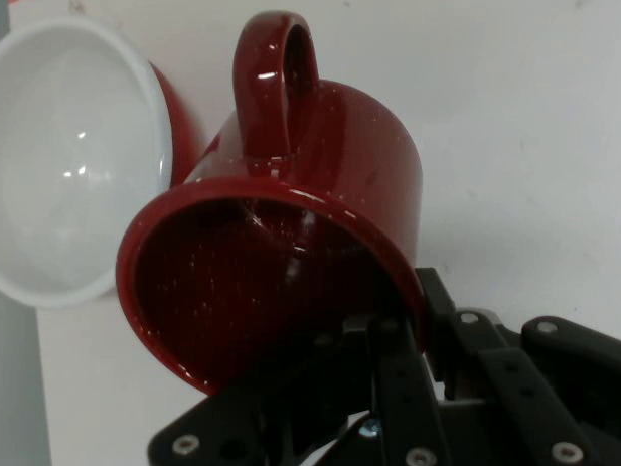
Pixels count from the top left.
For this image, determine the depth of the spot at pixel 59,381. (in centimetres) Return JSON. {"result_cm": 38.8}
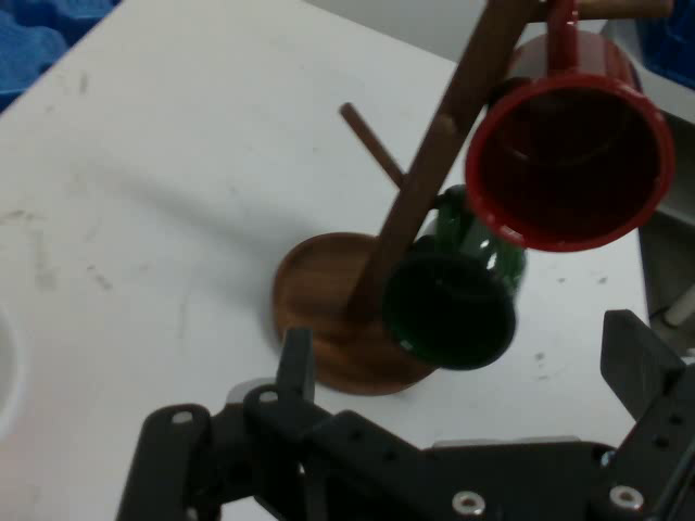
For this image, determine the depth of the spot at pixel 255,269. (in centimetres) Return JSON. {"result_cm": 50.1}
